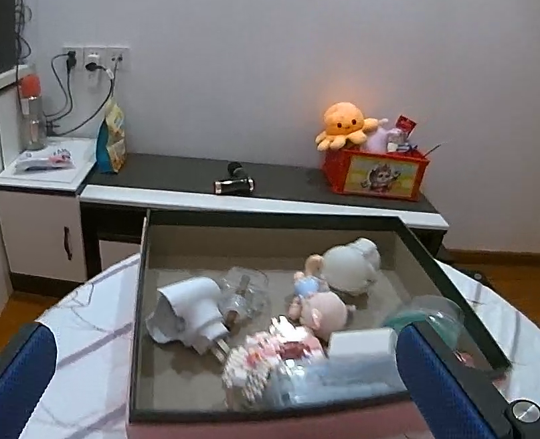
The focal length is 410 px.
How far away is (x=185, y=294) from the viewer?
11.74 inches

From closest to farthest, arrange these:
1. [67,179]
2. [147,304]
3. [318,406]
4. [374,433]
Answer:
[318,406] < [374,433] < [147,304] < [67,179]

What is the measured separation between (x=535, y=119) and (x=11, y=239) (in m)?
2.13

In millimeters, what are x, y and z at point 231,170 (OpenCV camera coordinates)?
(-127, -163, 1354)

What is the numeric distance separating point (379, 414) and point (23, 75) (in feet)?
4.66

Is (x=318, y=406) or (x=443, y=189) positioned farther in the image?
(x=443, y=189)

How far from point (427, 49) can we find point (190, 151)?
3.173 ft

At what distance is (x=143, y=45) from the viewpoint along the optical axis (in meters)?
1.26

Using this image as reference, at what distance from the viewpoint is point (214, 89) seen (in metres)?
1.36

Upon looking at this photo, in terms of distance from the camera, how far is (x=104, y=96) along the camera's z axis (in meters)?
1.31

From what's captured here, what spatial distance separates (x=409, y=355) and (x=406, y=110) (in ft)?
4.97

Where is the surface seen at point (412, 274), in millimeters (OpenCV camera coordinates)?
(152, 59, 418)

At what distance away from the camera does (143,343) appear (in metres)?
0.31

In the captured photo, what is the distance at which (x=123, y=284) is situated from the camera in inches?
14.76

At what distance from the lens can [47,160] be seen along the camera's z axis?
1.16m

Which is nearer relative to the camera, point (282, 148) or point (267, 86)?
point (267, 86)

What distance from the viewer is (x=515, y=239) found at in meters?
1.84
